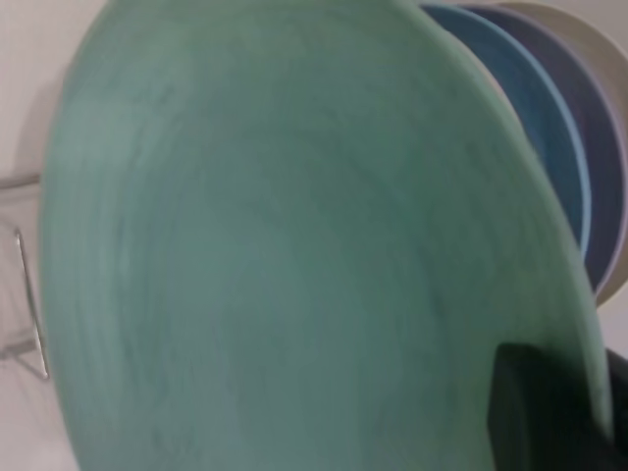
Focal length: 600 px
**Question:** Is point (595,434) set back farther from the camera than point (42,384)? (yes/no)
**Answer:** No.

**Question:** How far back from the lens is point (29,50)? In millimeters, please.
**Answer:** 314

**Question:** I want to know how far point (44,43) is from the camera. In millimeters, please.
**Answer:** 318

**Question:** Checking: how far is point (37,165) from my camera right now? In millimeters, please.
**Answer:** 320

**Question:** Calculate the distance from point (68,18) to point (595,434). In millimeters, please.
**Answer:** 325

**Question:** How far off is point (68,18) from whoever took this picture? In millimeters, please.
**Answer:** 323

